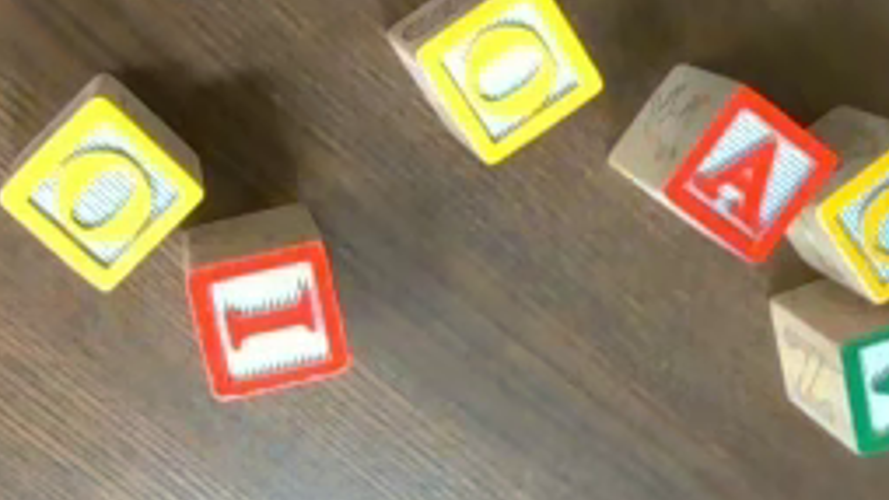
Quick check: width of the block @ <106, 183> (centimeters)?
Close to 3.3 centimeters.
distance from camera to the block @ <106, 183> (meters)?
Roughly 0.230 meters.
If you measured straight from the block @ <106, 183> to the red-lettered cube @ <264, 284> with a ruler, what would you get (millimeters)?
Estimated: 39 millimeters.
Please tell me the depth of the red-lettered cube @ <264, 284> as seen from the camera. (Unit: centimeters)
The red-lettered cube @ <264, 284> sits about 23.7 centimeters away.
